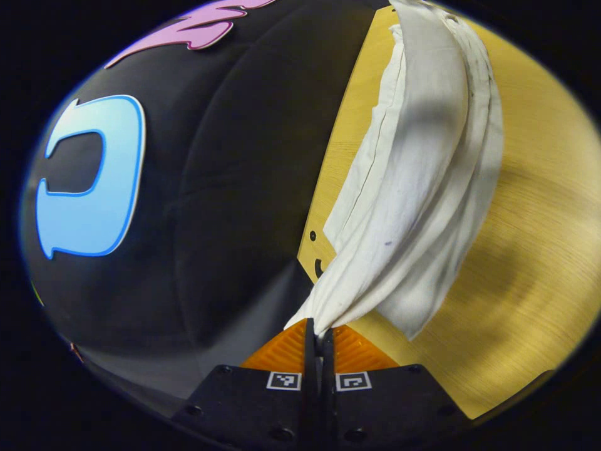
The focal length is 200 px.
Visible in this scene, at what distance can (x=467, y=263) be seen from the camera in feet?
0.441

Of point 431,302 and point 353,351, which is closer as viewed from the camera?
point 353,351

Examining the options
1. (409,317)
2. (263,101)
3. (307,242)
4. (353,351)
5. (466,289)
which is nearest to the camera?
(353,351)

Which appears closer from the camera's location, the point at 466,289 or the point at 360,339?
the point at 360,339

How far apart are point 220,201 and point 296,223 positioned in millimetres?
171

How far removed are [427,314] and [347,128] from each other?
36.8 cm

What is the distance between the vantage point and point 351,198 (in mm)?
306

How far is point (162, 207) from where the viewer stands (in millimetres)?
260

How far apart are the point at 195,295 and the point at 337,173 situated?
1.299ft

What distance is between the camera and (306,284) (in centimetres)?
46.6

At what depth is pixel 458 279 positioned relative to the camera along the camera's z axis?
0.140 metres

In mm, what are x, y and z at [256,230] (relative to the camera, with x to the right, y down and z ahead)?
(-83, 10, 371)

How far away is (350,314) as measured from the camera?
0.116 meters

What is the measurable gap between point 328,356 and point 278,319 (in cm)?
40.6

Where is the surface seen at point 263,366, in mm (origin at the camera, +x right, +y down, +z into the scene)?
(-19, 74, 70)

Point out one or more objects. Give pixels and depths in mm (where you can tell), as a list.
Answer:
- wooden tabletop (546, 207)
- white trousers (421, 181)
- booth wall (221, 188): 301 mm

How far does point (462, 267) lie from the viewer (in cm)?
13.9

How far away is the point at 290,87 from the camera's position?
0.263 metres
